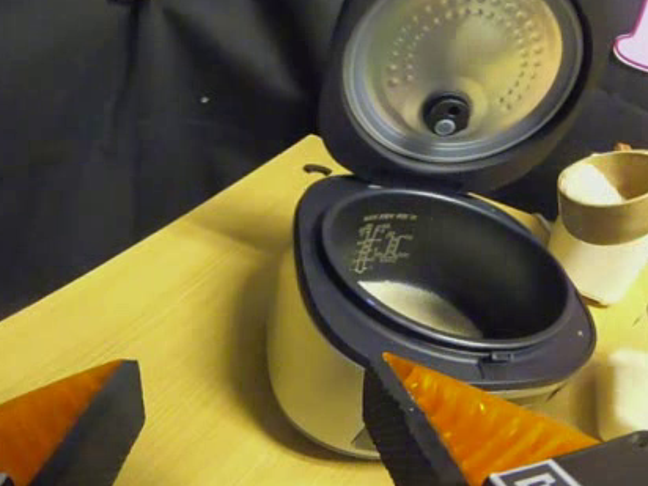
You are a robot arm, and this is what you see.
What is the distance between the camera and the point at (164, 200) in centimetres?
105.9 cm.
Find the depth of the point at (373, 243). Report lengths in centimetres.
47.7 cm.
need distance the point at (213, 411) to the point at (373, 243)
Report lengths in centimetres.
22.6 cm.
